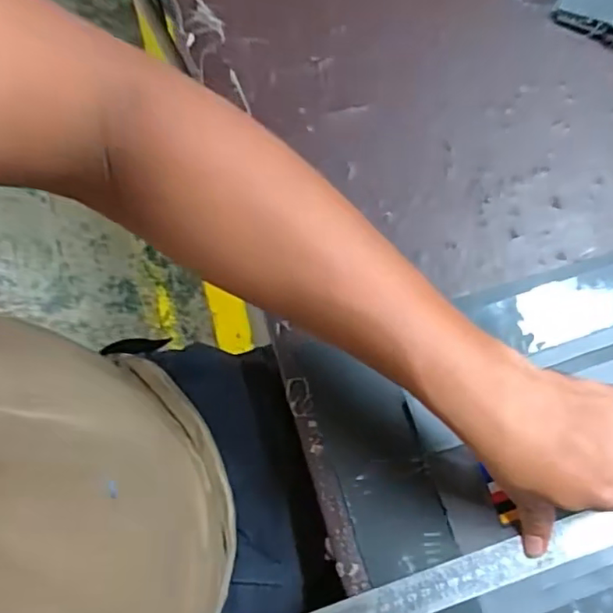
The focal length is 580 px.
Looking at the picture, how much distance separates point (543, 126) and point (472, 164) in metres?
0.07

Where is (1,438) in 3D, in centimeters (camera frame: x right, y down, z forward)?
(-12.2, 6.0, 27.1)

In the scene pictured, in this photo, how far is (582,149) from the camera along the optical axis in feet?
1.53

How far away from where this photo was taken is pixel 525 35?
52.4 cm

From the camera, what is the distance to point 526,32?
52.5cm

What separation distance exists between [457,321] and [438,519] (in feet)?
0.51

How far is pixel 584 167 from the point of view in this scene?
45.8 centimetres

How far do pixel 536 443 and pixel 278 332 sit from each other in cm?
23.1

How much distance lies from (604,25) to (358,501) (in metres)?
0.45

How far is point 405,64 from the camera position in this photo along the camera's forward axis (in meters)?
0.53

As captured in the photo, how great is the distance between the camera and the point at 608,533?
342 mm

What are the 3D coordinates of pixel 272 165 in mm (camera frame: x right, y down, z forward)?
(-11, -66, 323)

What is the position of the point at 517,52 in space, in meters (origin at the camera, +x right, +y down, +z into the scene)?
(0.187, -0.211, 0.517)

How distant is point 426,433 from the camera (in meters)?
0.40

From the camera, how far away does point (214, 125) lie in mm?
326

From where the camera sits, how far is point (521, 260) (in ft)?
1.45
